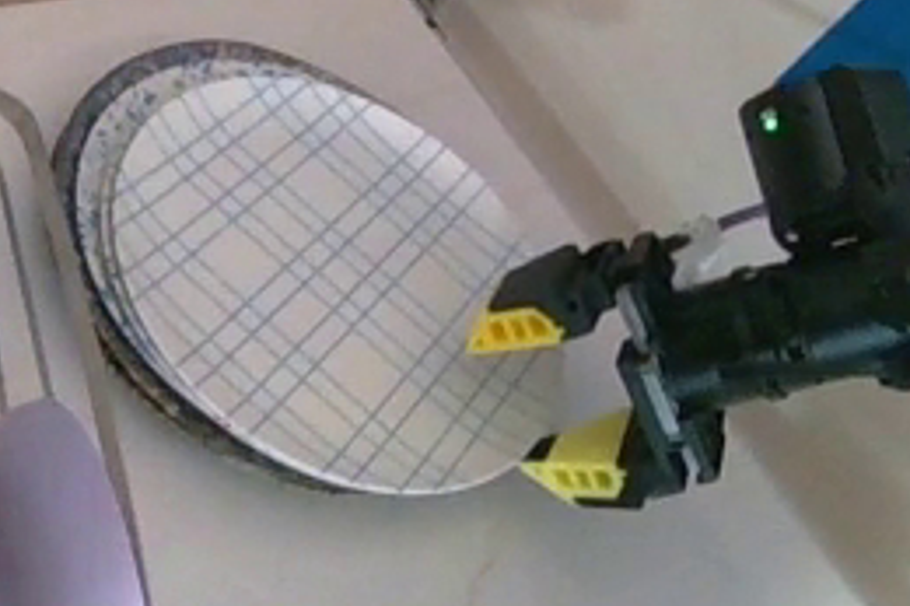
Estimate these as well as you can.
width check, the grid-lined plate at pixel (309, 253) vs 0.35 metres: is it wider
nope
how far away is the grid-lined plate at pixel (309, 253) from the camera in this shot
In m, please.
Around 0.708 metres.
